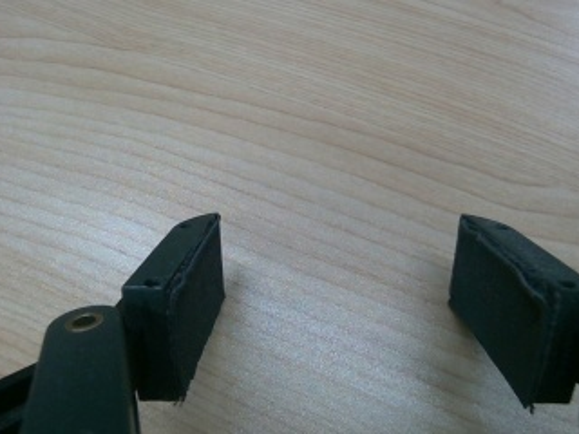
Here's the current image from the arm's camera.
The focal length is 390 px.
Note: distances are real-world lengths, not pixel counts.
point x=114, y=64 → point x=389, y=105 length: 108 mm
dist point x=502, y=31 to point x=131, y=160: 156 mm
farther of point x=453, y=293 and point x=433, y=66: point x=433, y=66
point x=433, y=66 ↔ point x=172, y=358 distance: 141 mm
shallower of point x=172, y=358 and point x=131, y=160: point x=172, y=358
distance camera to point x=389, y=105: 141 mm
